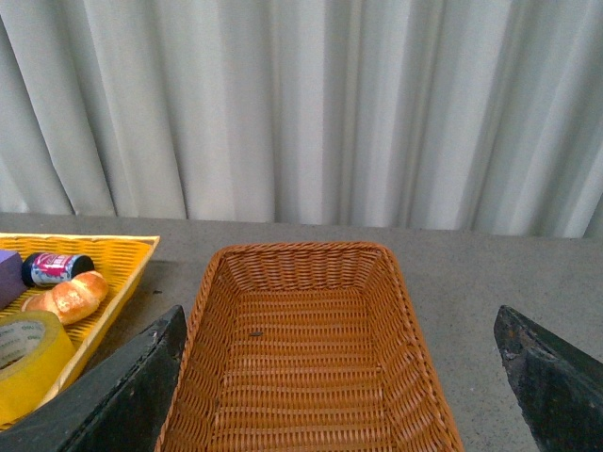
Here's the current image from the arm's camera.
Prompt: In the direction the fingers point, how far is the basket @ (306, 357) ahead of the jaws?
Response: 21.4 centimeters.

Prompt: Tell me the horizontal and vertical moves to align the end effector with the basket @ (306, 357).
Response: Left by 0.4 centimeters, then down by 26.1 centimeters.

